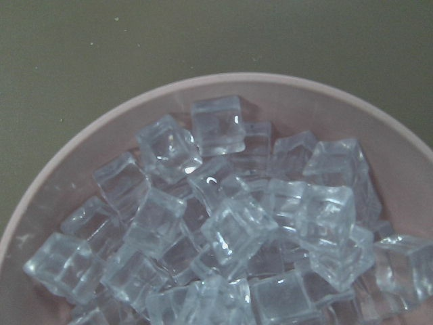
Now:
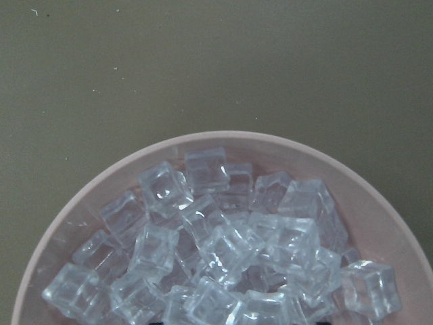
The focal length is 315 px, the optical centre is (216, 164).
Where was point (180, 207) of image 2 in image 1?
[187, 170]
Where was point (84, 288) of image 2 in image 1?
[73, 260]
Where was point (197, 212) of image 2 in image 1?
[208, 178]
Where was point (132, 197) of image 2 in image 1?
[131, 160]
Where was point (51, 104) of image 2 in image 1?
[43, 62]
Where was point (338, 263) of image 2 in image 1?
[371, 239]
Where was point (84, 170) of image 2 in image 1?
hidden
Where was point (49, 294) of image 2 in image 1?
[31, 268]
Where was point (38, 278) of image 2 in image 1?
[18, 248]
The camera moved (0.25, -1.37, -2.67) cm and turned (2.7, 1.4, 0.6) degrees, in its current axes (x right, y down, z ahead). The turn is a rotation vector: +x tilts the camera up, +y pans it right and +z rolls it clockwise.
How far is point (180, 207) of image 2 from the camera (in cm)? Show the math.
Same point in image 1: (187, 170)
Lens distortion: small
Corrected for the turn = (187, 170) rotated by (-2.7, -1.4, -0.6) degrees = (179, 185)
Parallax in y = 185 − 207 = -22 px
Pixels from centre = 185 − 164 = 21 px
Depth = (focal length × move down − pixels from centre × move ahead) ÷ parallax = (315 × (-1.37) − 21 × (-2.67)) ÷ (-22) = (-431.55 − (-56.07)) ÷ (-22) = -375.48 ÷ (-22) = 17.1 cm
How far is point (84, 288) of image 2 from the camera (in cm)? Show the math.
Same point in image 1: (73, 260)
Lens distortion: small
Corrected for the turn = (73, 260) rotated by (-2.7, -1.4, -0.6) degrees = (62, 279)
Parallax in x = 62 − 84 = -22 px
Pixels from centre = 62 − 216 = -154 px
Depth = (focal length × move right − pixels from centre × move ahead) ÷ parallax = (315 × 0.25 − (-154) × (-2.67)) ÷ (-22) = (78.75 − 411.18) ÷ (-22) = -332.43 ÷ (-22) = 15.1 cm
